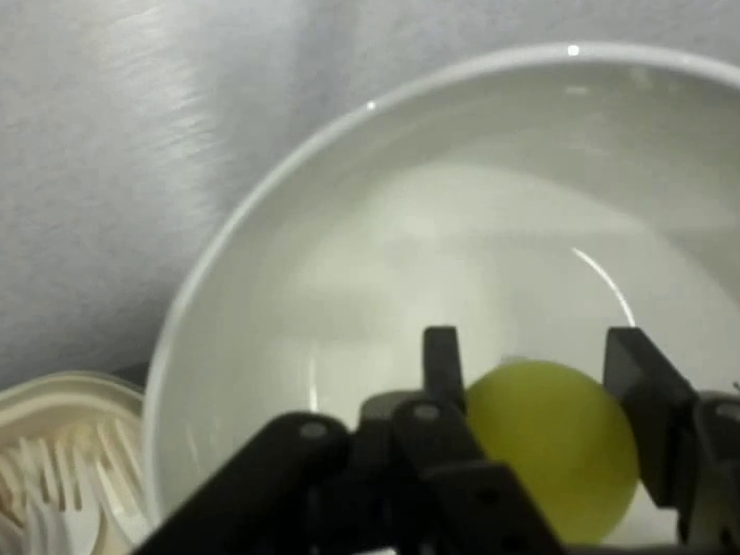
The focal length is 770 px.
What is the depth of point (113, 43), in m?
0.211
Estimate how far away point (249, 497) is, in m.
0.103
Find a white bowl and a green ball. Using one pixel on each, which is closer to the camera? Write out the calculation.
White bowl: pixel (577, 189), depth ≈ 20.7 cm
Green ball: pixel (548, 423), depth ≈ 14.7 cm
Comparison: 14.7 < 20.7
Answer: green ball
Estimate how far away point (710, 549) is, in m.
0.099
